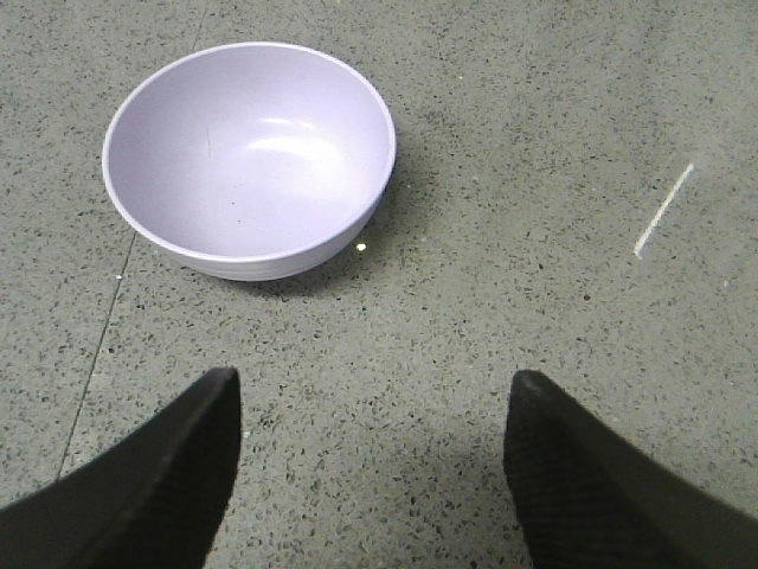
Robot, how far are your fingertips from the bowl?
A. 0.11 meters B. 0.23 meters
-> B
